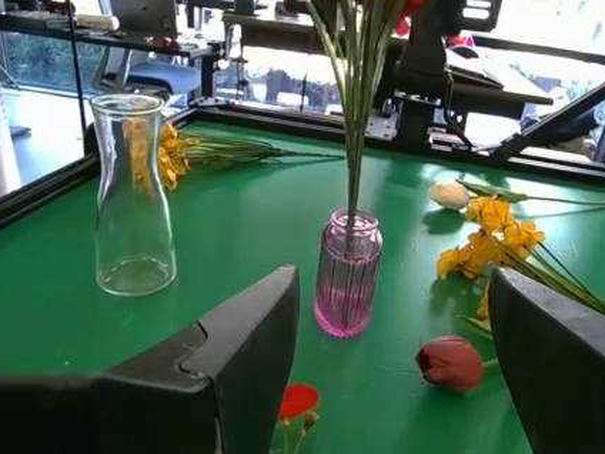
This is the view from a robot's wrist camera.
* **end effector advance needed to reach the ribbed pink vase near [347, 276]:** 17.3 cm
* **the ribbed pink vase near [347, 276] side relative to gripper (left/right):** left
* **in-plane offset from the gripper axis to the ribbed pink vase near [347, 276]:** left: 1.6 cm, down: 9.2 cm
